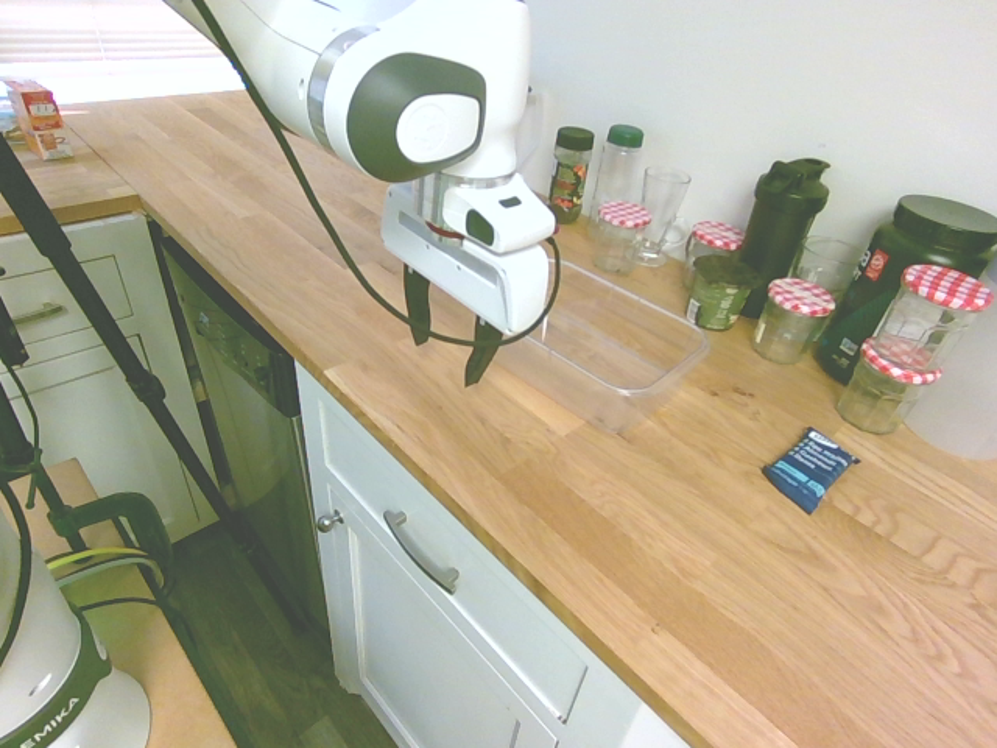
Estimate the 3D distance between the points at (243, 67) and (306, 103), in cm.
6.2
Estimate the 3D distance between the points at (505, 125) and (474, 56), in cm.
6.1
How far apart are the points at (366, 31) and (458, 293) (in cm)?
23.0
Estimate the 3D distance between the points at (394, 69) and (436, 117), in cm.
4.0
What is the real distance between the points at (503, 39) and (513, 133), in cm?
7.3
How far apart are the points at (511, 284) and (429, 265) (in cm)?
11.7
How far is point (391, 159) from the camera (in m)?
0.406
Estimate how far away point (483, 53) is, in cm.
42.7
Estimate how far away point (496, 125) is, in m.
0.467
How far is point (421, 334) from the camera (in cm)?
66.4
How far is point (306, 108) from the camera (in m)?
0.420
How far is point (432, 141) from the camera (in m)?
0.412
